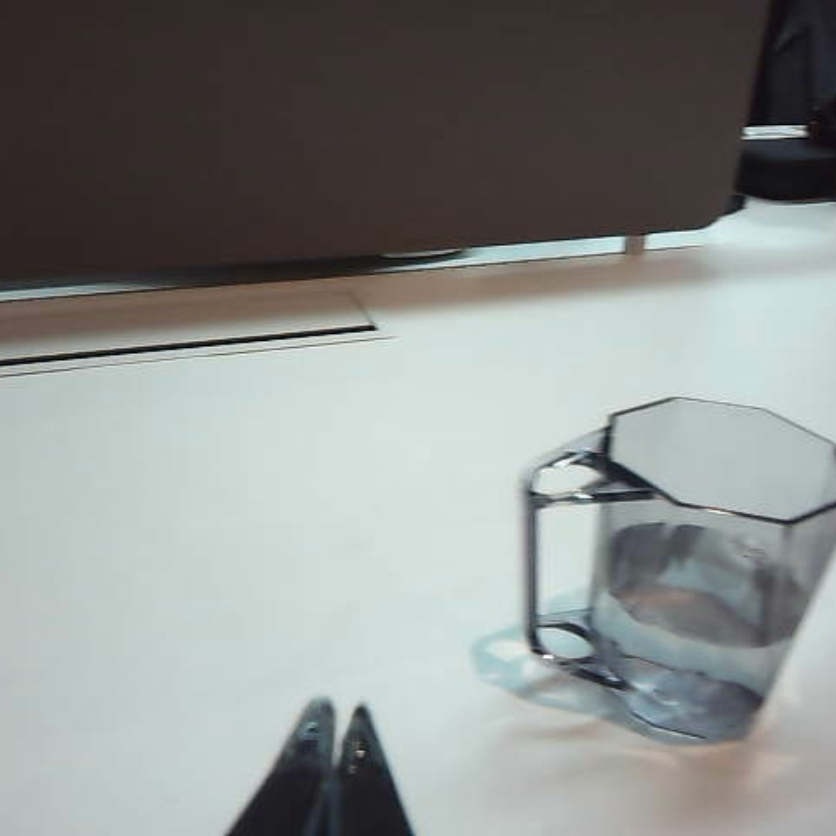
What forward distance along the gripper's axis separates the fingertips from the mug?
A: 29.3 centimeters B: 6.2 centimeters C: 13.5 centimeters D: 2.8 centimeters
C
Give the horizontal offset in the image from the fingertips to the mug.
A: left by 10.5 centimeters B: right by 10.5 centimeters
B
